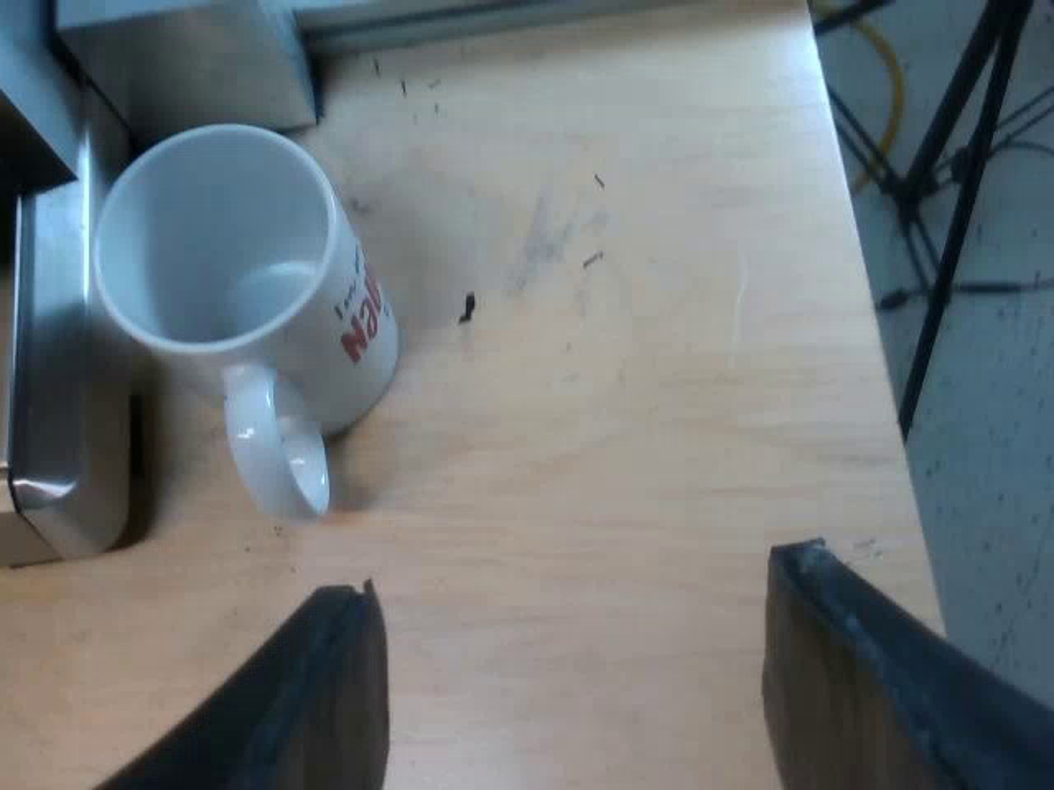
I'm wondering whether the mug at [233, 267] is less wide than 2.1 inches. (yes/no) No
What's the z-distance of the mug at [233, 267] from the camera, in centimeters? 39.1 centimeters
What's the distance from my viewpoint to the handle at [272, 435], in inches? 12.5 inches
